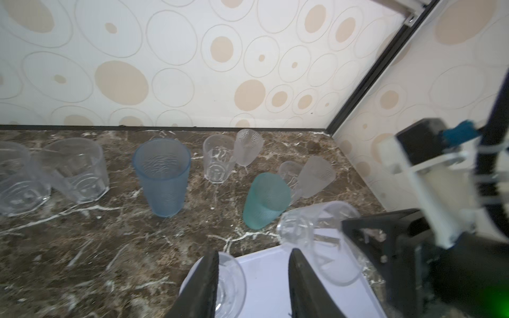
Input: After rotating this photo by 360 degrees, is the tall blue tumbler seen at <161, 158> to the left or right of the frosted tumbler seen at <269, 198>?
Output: Left
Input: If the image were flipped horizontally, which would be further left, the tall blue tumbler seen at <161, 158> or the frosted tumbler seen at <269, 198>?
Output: The frosted tumbler
